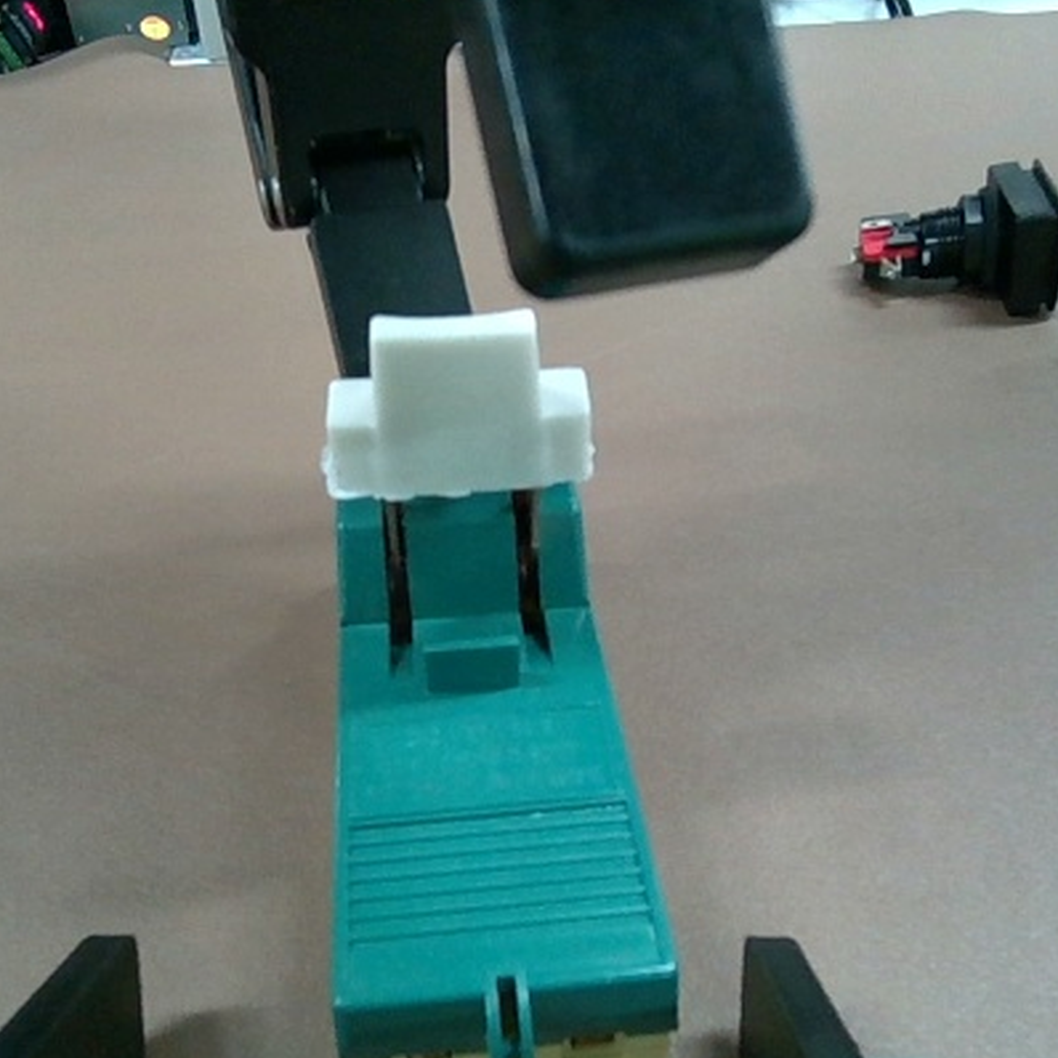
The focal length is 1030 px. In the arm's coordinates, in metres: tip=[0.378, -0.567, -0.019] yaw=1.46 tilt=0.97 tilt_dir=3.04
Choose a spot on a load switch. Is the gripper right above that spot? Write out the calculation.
Load switch: at (493, 851)
Spot straight below the gripper: (440, 999)
Error right in the image ≈ 0.009 m
Error up in the image ≈ 0.001 m
Image right, in the arm's axes = (cos(yaw), sin(yaw)) = (cos(1.46), sin(1.46)) = (0.111, 0.994)
Image up, in the arm's axes = (-sin(yaw), cos(yaw)) = (-0.994, 0.111)
Move = error right × image right + error up × image up = 0.009 × (0.111, 0.994) + 0.001 × (-0.994, 0.111) = (0.000, 0.009) m
Goal = tip + move = (0.378, -0.567) + (0.000, 0.009) = (0.378, -0.558) m
Distance to move = √(0.000² + 0.009²) = 0.009 m
Lined up (within 0.02 m)? 0.009 < 0.02, so yes
